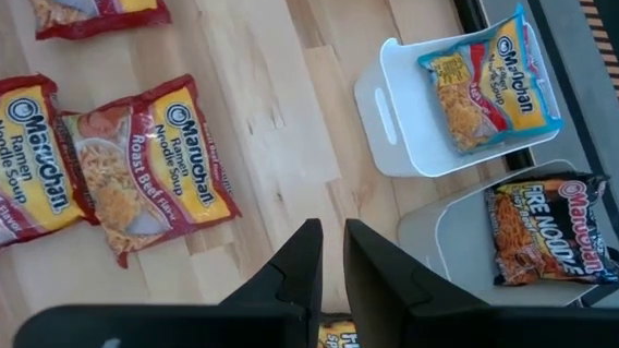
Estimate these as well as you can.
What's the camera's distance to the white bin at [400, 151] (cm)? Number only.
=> 34.3
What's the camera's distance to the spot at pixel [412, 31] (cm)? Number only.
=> 44.2
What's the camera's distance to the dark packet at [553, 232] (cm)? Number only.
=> 37.3
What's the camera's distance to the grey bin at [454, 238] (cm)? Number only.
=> 42.0
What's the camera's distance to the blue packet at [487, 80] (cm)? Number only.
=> 38.9
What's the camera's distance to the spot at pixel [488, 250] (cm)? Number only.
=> 43.1
